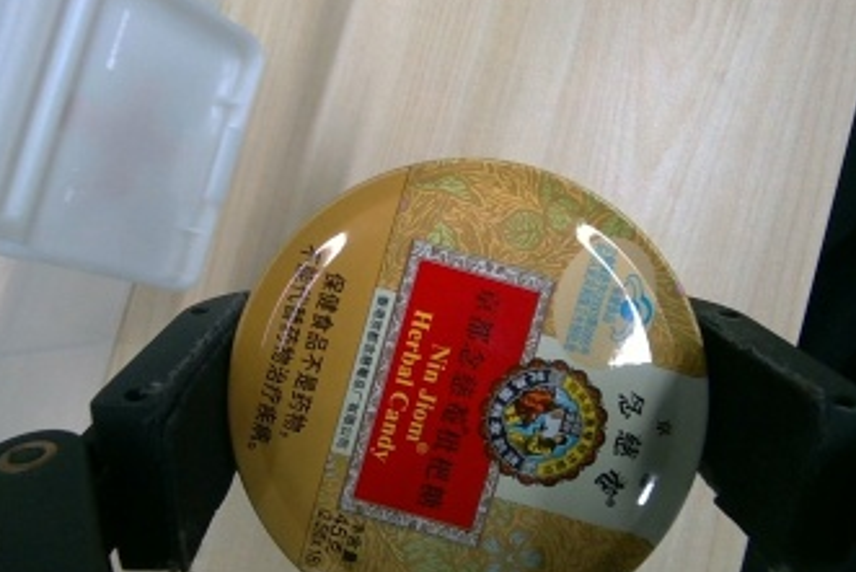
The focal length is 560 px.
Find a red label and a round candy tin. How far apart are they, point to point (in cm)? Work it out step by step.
Red label: at (469, 317), depth ≈ 7.7 cm
Round candy tin: at (469, 384), depth ≈ 7.8 cm
Gap across the image ≈ 0.9 cm
Depth gap = 7.8 − 7.7 = 0.1 cm
Total distance = √(gap across the image² + depth gap²) = √(0.9² + 0.1²) = 0.9 cm
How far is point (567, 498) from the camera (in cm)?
7.8
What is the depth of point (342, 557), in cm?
7.9
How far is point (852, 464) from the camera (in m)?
0.066
